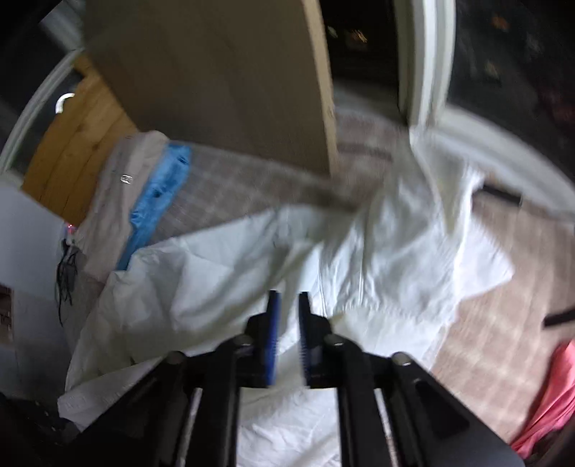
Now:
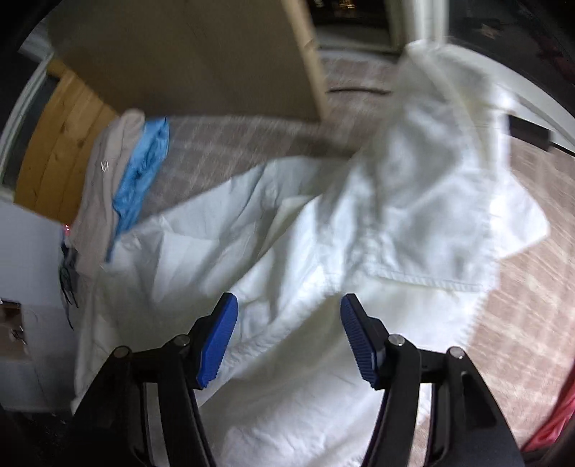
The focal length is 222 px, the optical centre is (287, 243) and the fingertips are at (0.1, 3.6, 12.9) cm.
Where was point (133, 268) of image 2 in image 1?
[149, 281]
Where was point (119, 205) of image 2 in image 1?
[136, 218]
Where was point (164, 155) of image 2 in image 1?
[183, 180]
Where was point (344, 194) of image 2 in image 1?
[343, 245]
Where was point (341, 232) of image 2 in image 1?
[339, 271]
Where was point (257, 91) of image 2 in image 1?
[278, 141]
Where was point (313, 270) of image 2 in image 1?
[315, 297]
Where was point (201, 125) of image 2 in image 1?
[220, 158]
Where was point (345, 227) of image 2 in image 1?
[342, 268]
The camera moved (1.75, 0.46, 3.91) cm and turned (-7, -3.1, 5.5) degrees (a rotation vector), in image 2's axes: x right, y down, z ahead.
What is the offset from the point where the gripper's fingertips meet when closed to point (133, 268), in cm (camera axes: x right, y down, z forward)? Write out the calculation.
Same point in image 1: (149, 281)
Lens distortion: too large to triangulate
Estimated depth: about 18.6 cm
Right of the camera: about -15.8 cm
Down from the camera: about 2.5 cm
From the fingertips = (right, down, depth) - fingertips = (-15.8, 2.5, 18.6) - (0.1, 3.6, 12.9) = (-15.9, -1.1, 5.7) cm
Between the fingers? no
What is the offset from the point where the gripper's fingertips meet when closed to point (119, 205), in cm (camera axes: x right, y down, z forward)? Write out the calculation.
Same point in image 1: (136, 218)
Lens distortion: too large to triangulate
Estimated depth: about 23.2 cm
Right of the camera: about -22.6 cm
Down from the camera: about -5.1 cm
From the fingertips = (right, down, depth) - fingertips = (-22.6, -5.1, 23.2) - (0.1, 3.6, 12.9) = (-22.7, -8.7, 10.3) cm
Between the fingers? no
